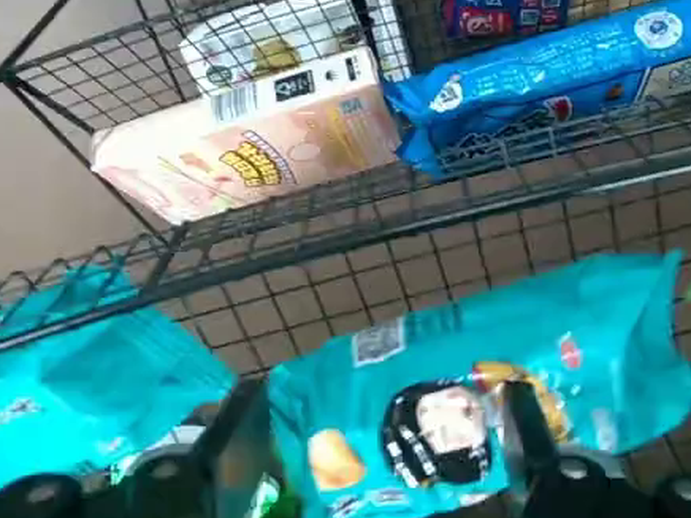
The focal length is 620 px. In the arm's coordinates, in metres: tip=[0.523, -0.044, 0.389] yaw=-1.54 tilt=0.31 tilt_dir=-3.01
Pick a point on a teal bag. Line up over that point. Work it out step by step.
Teal bag: at (469, 414)
Where the gripper would land: (390, 376)
Offset right in the image ≈ 0.020 m
Offset up in the image ≈ -0.005 m
Image right, in the arm's axes = (cos(yaw), sin(yaw)) = (cos(-1.54), sin(-1.54)) = (0.031, -1.000)
Image up, in the arm's axes = (-sin(yaw), cos(yaw)) = (1.000, 0.031)
Move = offset right · image right + offset up · image up = 0.020 · (0.031, -1.000) + (-0.005) · (1.000, 0.031) = (-0.004, -0.020) m
Goal = tip + move = (0.523, -0.044) + (-0.004, -0.020) = (0.519, -0.064) m
Distance to move = √((-0.004)² + (-0.020)²) = 0.02040 m
Already lined up (within 0.02 m)? 0.02040 ≥ 0.02, so no
